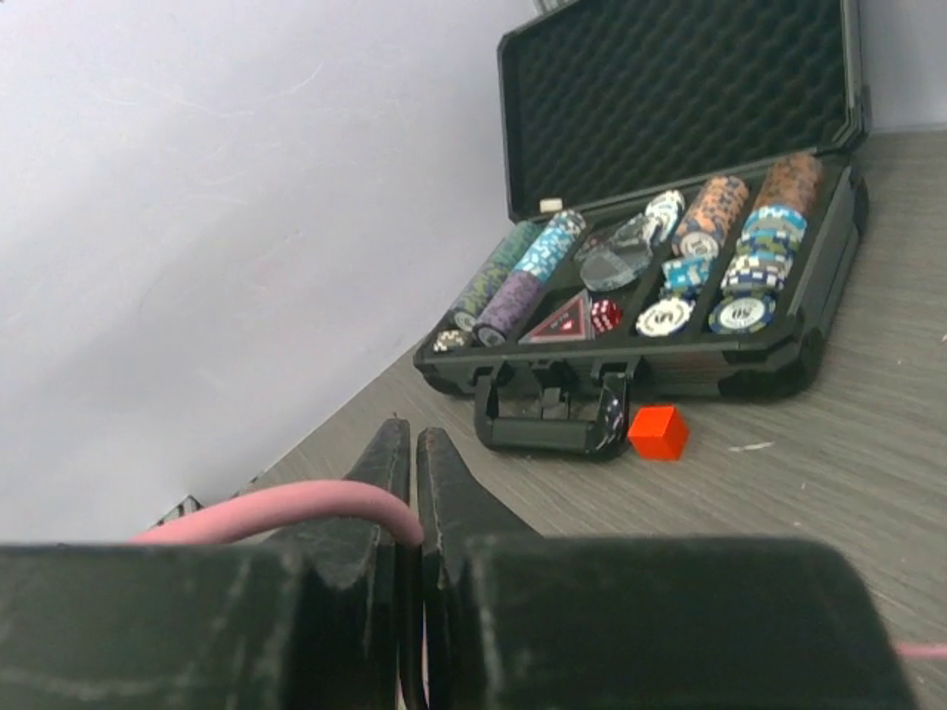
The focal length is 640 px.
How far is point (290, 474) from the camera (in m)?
0.687
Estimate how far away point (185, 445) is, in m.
0.765
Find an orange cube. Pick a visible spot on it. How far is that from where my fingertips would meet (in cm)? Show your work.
Where the fingertips would meet: pixel (411, 440), depth: about 14.9 cm
Orange cube: pixel (657, 432), depth: about 39.8 cm
Forward = object depth - fingertip depth = 39.8 - 14.9 = 24.9 cm
Right of the fingertips: about 14.8 cm
Down from the fingertips: about 2.5 cm
Straight-line distance = sqrt(forward^2 + right^2 + down^2) = sqrt(24.9^2 + 14.8^2 + 2.5^2) = 29.1 cm
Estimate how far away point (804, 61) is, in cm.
49.0
